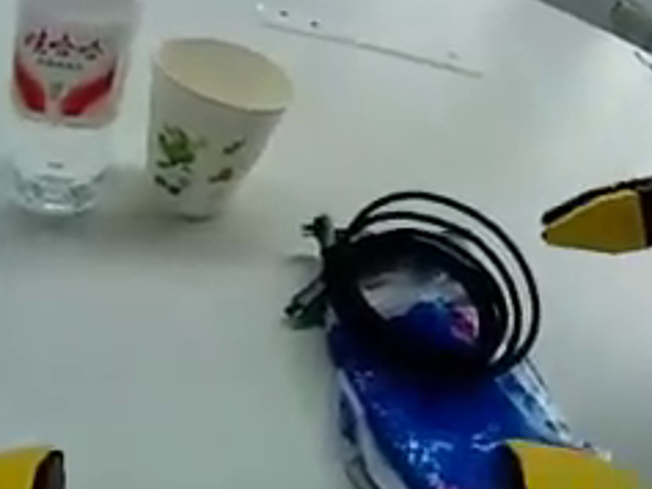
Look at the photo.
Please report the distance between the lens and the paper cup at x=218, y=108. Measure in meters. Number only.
0.263
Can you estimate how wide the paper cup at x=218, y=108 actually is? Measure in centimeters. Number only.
6.1
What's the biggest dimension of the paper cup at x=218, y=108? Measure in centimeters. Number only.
9.6
